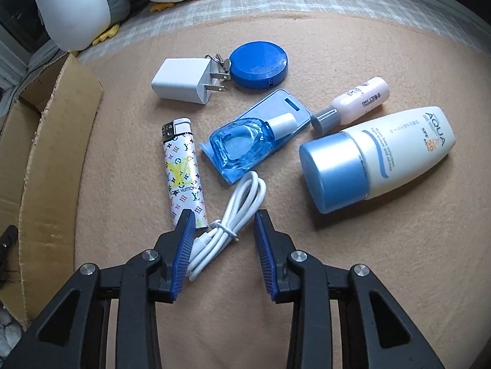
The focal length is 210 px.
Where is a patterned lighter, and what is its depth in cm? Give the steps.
Position in the image: (180, 153)
Endpoints: (166, 177), (199, 171)
Apparent span = sqrt((199 - 166)^2 + (177 - 171)^2) = 34 px
Real span: about 2.3 cm
Distance = focal length * real span / apparent span = 210 * 2.3 / 34 = 14.2 cm
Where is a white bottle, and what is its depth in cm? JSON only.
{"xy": [363, 161], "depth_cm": 9.8}
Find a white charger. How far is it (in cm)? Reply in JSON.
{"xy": [181, 79], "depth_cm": 15.6}
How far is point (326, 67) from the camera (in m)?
0.16
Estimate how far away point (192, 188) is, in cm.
13.8
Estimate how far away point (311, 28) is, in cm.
17.8
